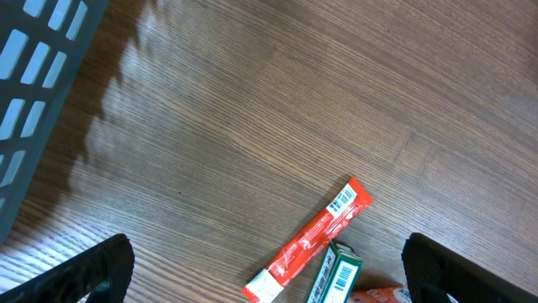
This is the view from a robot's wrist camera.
left or right of the jaws: the grey basket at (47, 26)
(A) left
(B) right
-> (A)
teleop check: sideways distance from claw to the red stick packet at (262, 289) (centimeters)?
-> 0.6 centimeters left
How far forward until the jaws are level with the red stick packet?
(A) 5.0 centimeters
(B) 15.3 centimeters
(C) 7.3 centimeters
(D) 10.5 centimeters
-> (D)
In the gripper's camera frame: up or down to point at the grey basket?
(A) up
(B) down
-> (A)
